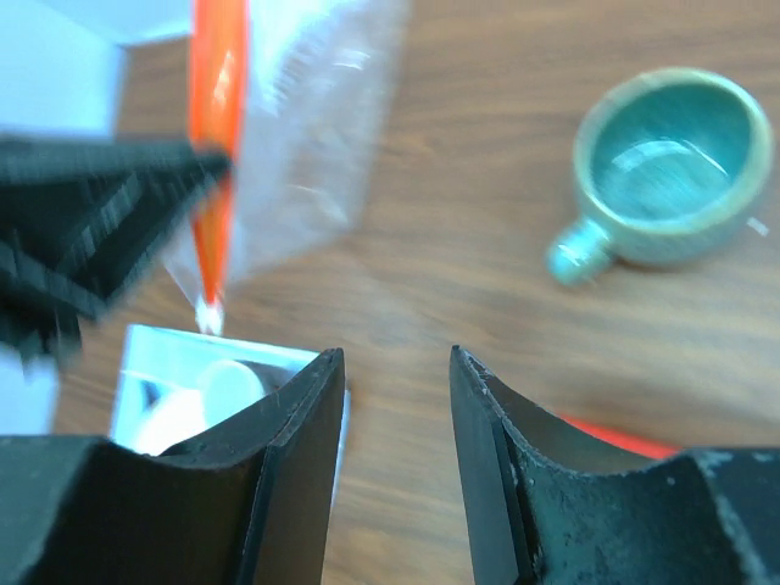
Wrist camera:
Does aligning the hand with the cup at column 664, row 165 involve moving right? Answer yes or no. yes
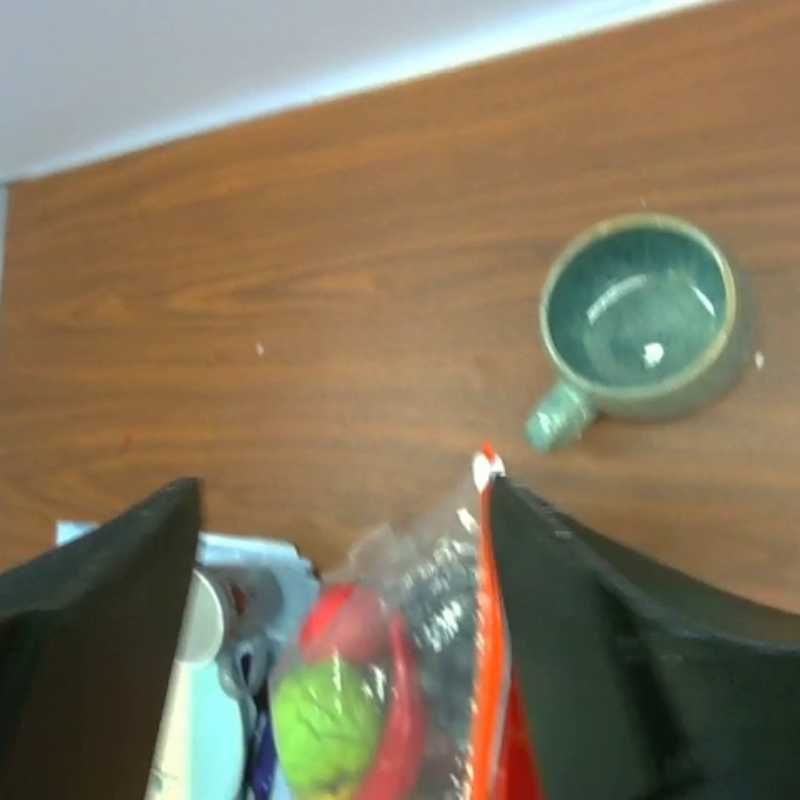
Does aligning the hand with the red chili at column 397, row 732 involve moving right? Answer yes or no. yes
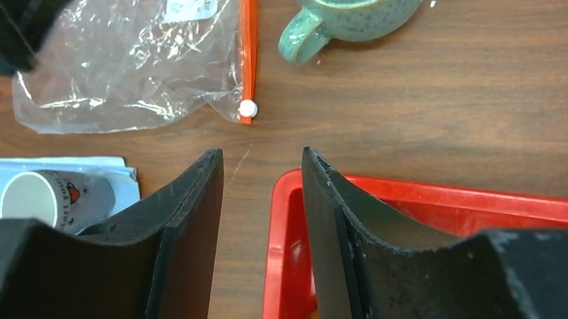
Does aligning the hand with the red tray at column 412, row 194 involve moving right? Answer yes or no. yes
